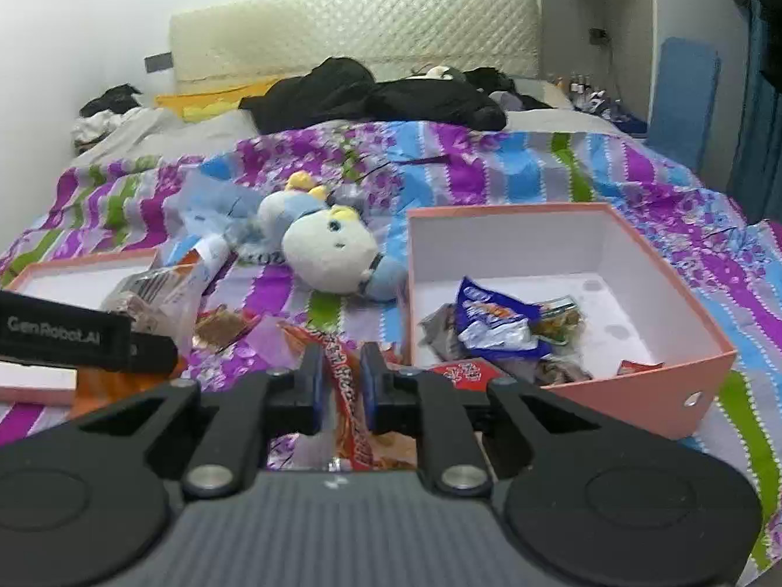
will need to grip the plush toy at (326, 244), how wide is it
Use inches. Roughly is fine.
4 inches

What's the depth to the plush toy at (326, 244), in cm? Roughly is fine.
56 centimetres

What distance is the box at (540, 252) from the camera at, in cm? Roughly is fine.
59 centimetres

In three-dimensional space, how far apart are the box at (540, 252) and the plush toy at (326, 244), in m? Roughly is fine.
0.32 metres

